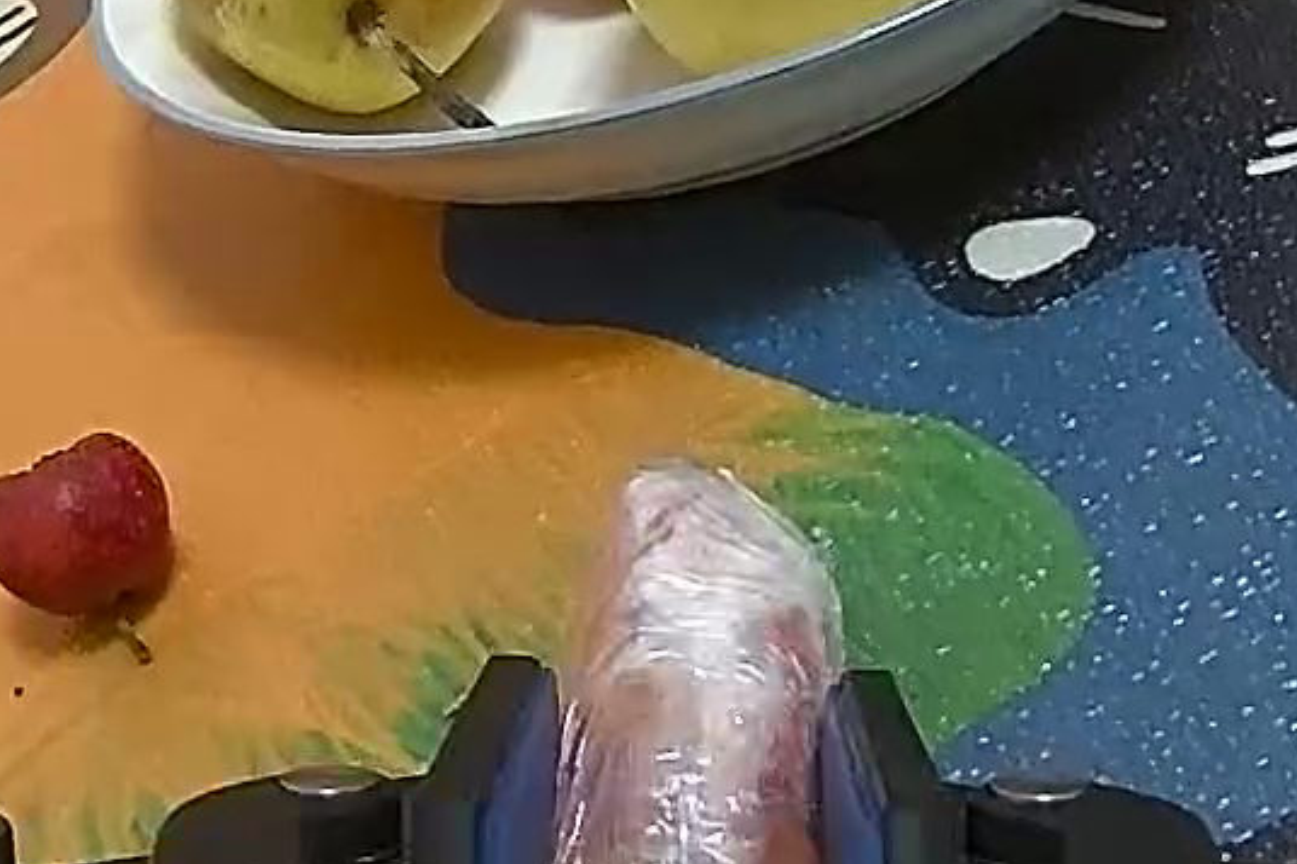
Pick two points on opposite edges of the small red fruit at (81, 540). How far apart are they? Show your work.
True span ≈ 2.3 cm
Opposite edges: (44, 458), (116, 614)
Apparent span = √((116 − 44)² + (614 − 458)²) = 172 px
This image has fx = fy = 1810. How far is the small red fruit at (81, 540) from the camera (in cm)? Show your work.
Depth = focal length × true span ÷ apparent span = 1810 × 2.3 ÷ 172 = 24.2 cm
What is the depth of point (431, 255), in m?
0.278
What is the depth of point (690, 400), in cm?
23.6
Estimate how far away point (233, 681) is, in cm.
22.1
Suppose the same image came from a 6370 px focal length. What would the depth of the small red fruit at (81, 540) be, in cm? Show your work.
Depth = focal length × true span ÷ apparent span = 6370 × 2.3 ÷ 172 = 85.2 cm
